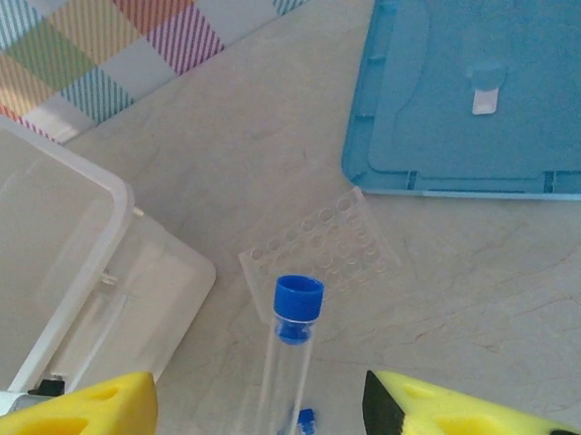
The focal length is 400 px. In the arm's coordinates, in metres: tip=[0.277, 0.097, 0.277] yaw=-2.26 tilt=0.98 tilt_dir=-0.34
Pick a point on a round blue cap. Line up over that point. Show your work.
Round blue cap: at (300, 292)
Spot straight below the gripper: (414, 415)
Error right in the picture ≈ 0.003 m
Error up in the picture ≈ 0.031 m
Picture right, in the arm's axes = (cos(yaw), sin(yaw)) = (cos(-2.26), sin(-2.26)) = (-0.636, -0.772)
Picture up, in the arm's axes = (-sin(yaw), cos(yaw)) = (0.772, -0.636)
Move = error right × picture right + error up × picture up = 0.003 × (-0.636, -0.772) + 0.031 × (0.772, -0.636) = (0.022, -0.022) m
Goal = tip + move = (0.277, 0.097) + (0.022, -0.022) = (0.299, 0.075) m
Distance to move = √(0.022² + (-0.022)²) = 0.031 m
Lined up before the move (within 0.02 m)? 0.031 ≥ 0.02, so no
